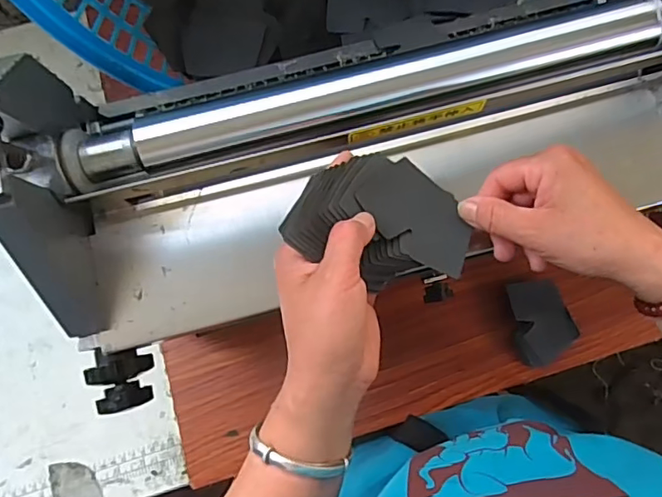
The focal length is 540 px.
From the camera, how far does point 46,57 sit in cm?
64.0

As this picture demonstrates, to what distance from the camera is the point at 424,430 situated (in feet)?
1.44

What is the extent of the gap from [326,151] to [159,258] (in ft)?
0.47

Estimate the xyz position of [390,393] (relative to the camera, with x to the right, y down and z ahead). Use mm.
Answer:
(63, 149, 562)

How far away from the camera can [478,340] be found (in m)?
0.56

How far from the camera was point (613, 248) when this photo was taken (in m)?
0.29

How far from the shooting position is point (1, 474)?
581 mm

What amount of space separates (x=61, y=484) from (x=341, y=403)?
411 mm

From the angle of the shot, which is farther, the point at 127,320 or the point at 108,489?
the point at 108,489

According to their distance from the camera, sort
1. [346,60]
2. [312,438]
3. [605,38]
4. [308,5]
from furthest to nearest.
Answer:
[308,5] > [346,60] > [605,38] > [312,438]

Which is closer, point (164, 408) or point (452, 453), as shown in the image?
point (452, 453)

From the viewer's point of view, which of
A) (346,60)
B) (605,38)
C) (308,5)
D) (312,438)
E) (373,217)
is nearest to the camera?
(312,438)

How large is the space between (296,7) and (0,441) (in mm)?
532

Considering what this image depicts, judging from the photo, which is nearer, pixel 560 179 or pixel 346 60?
pixel 560 179

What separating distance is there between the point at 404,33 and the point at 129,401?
37.4cm

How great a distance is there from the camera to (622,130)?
0.40 meters

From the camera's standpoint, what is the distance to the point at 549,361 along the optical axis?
21.40 inches

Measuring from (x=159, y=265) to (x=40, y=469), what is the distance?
0.32 metres

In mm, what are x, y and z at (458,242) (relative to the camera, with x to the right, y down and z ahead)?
(87, -4, 358)

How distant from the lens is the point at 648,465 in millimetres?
269

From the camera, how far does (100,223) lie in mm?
412

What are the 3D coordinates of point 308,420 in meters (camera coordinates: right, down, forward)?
(-0.012, 0.095, 0.306)

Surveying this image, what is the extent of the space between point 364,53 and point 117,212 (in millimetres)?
238
